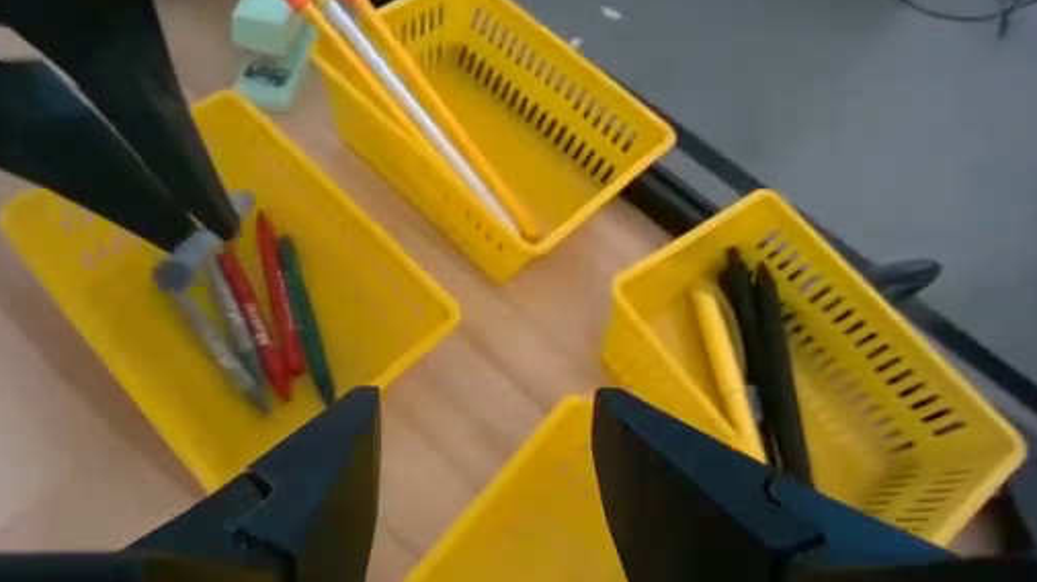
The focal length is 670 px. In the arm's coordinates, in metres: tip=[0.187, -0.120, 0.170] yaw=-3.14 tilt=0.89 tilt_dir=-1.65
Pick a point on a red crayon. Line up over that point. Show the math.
Red crayon: pixel (269, 355)
Where the gripper would land: (424, 552)
Error right in the picture ≈ -0.066 m
Error up in the picture ≈ 0.087 m
Picture right, in the arm's axes = (cos(yaw), sin(yaw)) = (cos(-3.14), sin(-3.14)) = (-1.000, -0.002)
Picture up, in the arm's axes = (-sin(yaw), cos(yaw)) = (0.002, -1.000)
Move = error right × picture right + error up × picture up = -0.066 × (-1.000, -0.002) + 0.087 × (0.002, -1.000) = (0.066, -0.087) m
Target = tip + move = (0.187, -0.120) + (0.066, -0.087) = (0.253, -0.207) m
Length of the move = √(0.066² + (-0.087)²) = 0.109 m
Lined up to begin with (within 0.02 m)? 0.109 ≥ 0.02, so no
